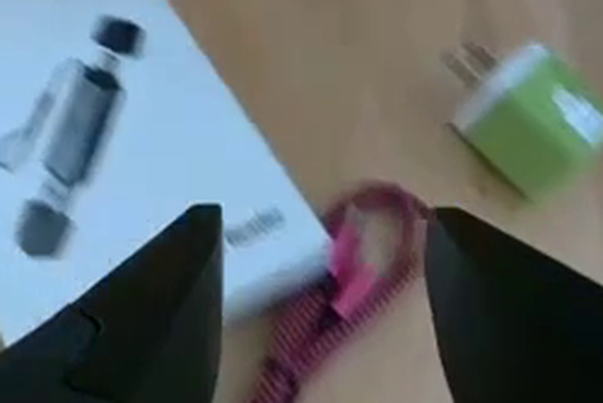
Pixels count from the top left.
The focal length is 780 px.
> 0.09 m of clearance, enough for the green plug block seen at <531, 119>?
yes
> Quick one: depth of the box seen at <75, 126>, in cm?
20.3 cm
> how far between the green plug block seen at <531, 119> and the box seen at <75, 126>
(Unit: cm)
14.2 cm
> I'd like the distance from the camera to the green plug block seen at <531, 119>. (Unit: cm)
24.7 cm
